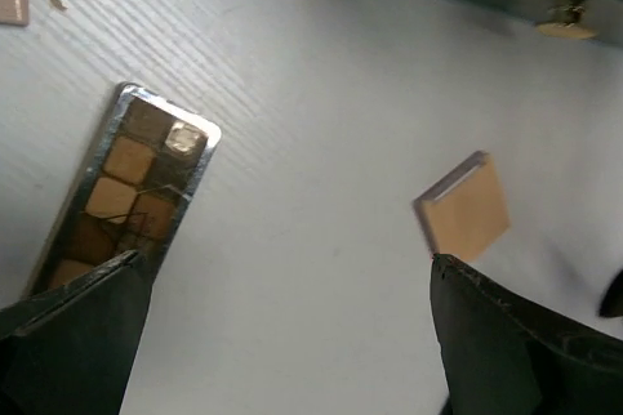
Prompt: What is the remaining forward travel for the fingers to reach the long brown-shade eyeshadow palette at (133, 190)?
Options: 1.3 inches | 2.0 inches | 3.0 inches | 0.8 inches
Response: 3.0 inches

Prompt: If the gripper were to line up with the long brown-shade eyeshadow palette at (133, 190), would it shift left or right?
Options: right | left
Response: left

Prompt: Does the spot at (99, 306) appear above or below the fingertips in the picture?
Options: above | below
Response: below

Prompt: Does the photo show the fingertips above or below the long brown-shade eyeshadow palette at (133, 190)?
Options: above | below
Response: below

